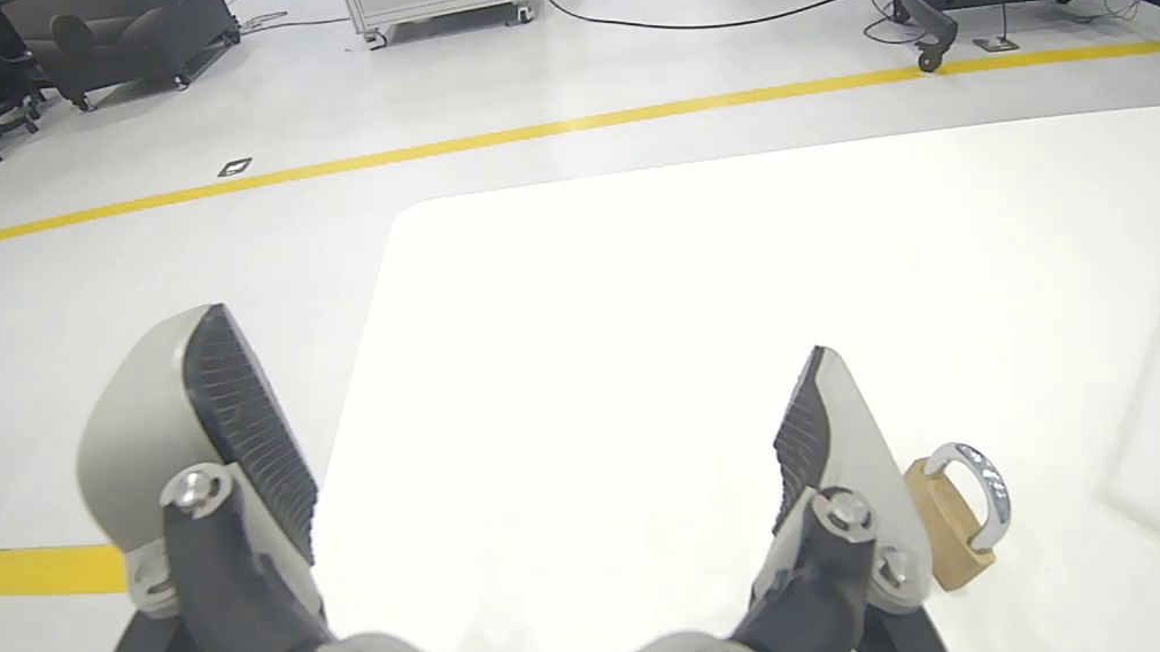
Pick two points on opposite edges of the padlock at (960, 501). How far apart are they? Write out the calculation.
Physical size ≈ 4.9 cm
Opposite edges: (944, 446), (982, 572)
Apparent size = √((982 - 944)² + (572 - 446)²) = 132 px
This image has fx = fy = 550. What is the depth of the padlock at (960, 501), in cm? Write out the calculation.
Distance from the camera = focal length · physical size / apparent size = 550 · 4.9 / 132 = 20.4 cm
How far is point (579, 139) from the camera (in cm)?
185.1
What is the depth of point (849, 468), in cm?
9.3
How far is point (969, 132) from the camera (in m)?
0.415
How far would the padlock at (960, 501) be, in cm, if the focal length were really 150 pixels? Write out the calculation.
Distance from the camera = focal length · physical size / apparent size = 150 · 4.9 / 132 = 5.6 cm
